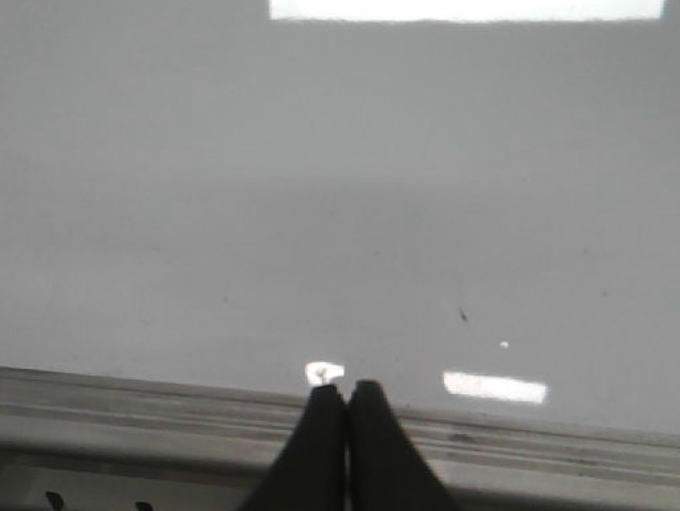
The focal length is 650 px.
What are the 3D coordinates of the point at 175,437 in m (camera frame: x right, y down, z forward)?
(-0.042, 0.046, 0.167)

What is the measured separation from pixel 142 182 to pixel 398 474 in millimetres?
122

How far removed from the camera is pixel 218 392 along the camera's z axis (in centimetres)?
16.9

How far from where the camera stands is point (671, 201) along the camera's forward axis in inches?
6.56

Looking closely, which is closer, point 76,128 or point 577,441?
point 577,441

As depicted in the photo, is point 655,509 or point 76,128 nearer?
point 655,509

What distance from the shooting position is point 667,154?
16.7 cm

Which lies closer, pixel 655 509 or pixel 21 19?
pixel 655 509

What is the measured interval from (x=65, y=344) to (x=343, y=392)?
7.6 cm

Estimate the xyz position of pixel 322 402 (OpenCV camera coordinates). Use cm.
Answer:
(-0.3, 2.3, 10.3)

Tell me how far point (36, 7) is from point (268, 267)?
9.8cm

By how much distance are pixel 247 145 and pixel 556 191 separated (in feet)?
0.271

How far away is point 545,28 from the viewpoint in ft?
0.560

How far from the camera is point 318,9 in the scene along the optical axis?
0.577ft

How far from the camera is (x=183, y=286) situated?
17.5 cm

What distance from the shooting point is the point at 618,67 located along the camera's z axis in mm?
168

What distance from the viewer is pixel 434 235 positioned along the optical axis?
0.171m

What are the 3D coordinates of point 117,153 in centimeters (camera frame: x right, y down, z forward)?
(-6.0, -2.8, 17.7)

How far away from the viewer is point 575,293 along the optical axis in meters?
0.167

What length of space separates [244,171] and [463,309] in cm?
6.9

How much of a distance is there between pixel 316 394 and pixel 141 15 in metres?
0.126
